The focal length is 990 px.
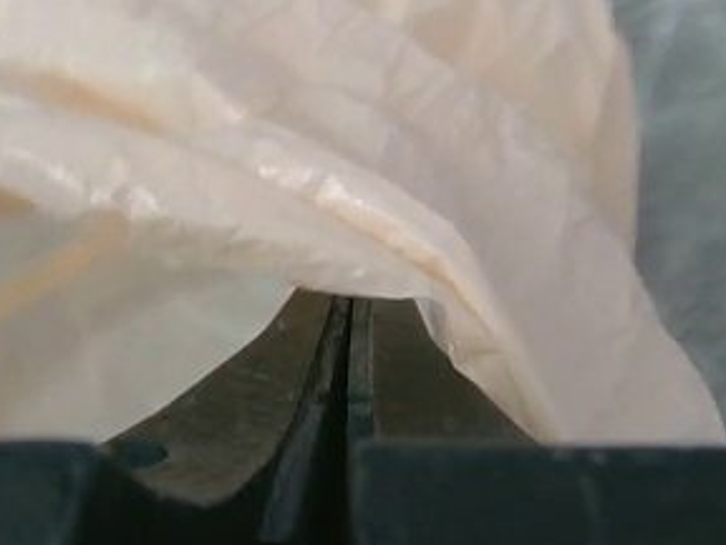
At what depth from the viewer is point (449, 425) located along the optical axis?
0.086 m

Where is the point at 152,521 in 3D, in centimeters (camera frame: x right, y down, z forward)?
(-0.9, 1.0, 4.4)

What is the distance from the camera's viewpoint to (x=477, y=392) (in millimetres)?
94

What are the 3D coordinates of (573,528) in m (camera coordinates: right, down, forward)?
(0.007, 0.008, 0.033)

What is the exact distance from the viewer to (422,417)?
0.286 feet

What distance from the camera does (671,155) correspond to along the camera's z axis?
0.441 m

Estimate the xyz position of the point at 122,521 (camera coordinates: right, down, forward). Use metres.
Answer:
(-0.009, 0.010, 0.040)

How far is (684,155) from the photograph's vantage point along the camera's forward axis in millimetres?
440

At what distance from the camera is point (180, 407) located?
0.092 metres

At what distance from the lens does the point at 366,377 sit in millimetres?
98

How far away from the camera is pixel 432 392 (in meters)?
0.094

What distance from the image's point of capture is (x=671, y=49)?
0.469 metres
